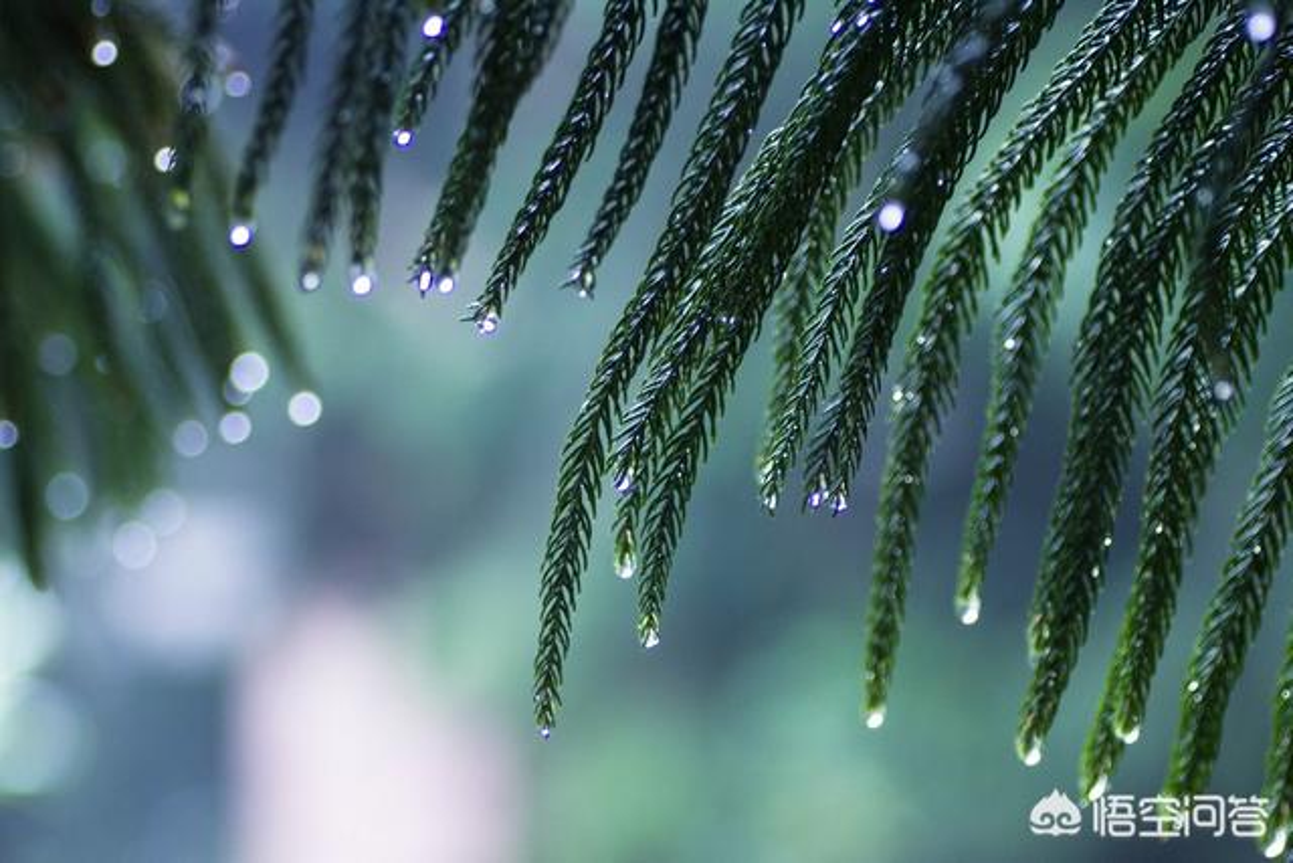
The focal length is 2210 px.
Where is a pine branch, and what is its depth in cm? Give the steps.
Location: (1104, 431)
Opposite edges: (1019, 746), (1267, 79)
Apparent span = √((1267 − 1019)² + (746 − 79)²) = 712 px
Real span ≈ 15.0 cm
Distance from the camera = focal length × real span / apparent span = 2210 × 15.0 / 712 = 46.6 cm
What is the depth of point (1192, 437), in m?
0.465
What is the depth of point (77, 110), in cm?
52.9
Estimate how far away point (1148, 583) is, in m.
0.465
